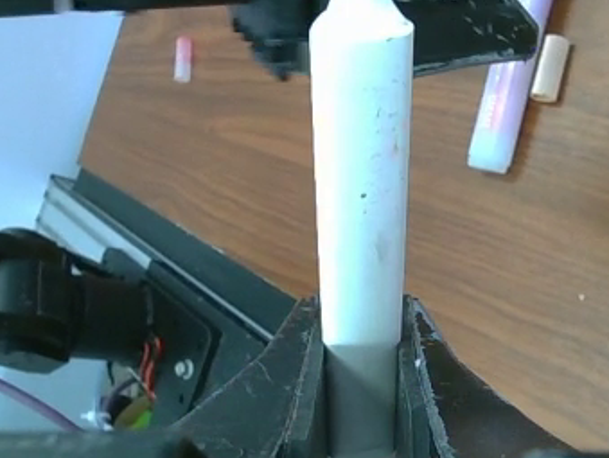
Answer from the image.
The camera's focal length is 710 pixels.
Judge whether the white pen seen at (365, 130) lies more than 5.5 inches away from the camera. No.
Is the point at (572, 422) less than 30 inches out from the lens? Yes.
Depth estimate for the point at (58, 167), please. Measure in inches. 31.5
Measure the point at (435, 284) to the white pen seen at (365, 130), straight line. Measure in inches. 11.2
